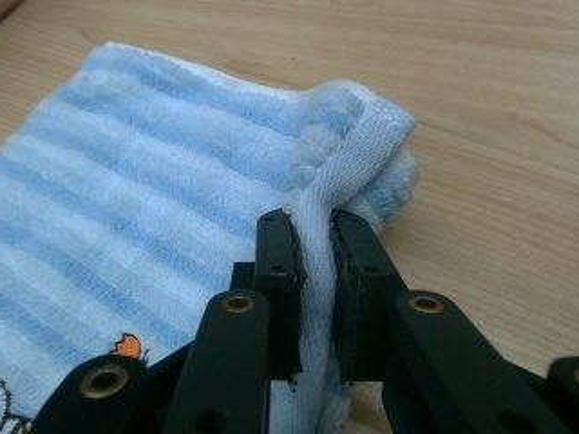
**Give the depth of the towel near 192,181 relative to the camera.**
About 106 mm

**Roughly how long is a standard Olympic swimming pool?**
50 metres

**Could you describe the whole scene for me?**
A black robotic gripper is pinching the edge of a light blue striped cloth that looks like a small towel. The cloth lies on a surface with a pale wood grain, and part of a printed design with an orange patch shows near its lower left edge.

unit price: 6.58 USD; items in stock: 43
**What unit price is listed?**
6.58 USD

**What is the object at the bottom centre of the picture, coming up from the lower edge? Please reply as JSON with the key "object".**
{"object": "black robotic gripper"}

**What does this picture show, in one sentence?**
It shows a black gripper holding a fold of a soft blue striped towel on a wooden surface.

